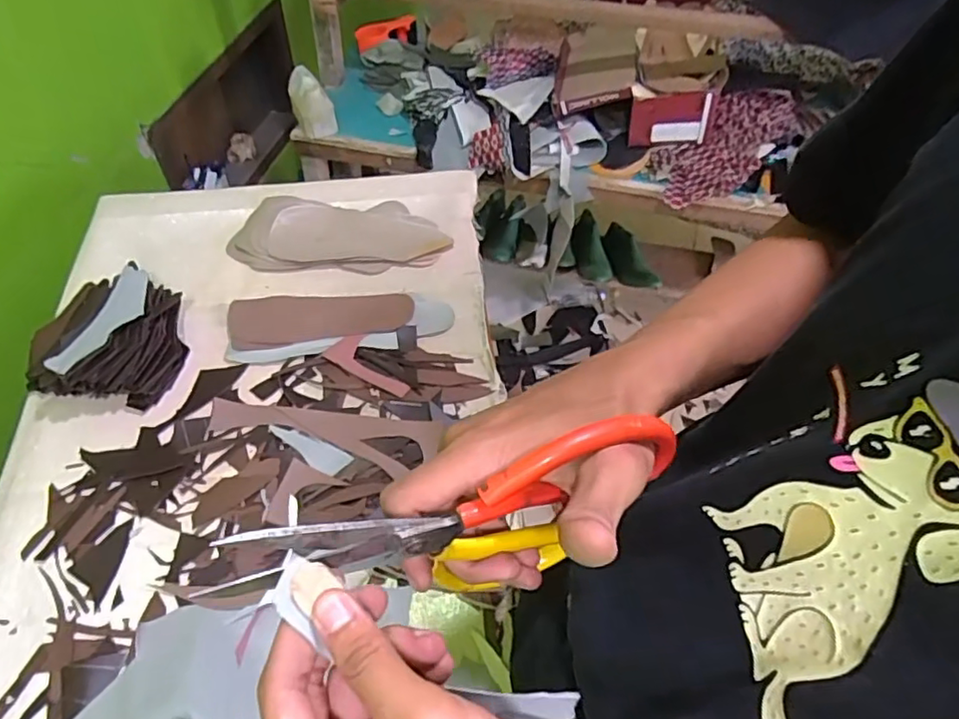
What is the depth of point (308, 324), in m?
0.818
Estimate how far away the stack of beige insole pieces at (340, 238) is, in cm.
89.6
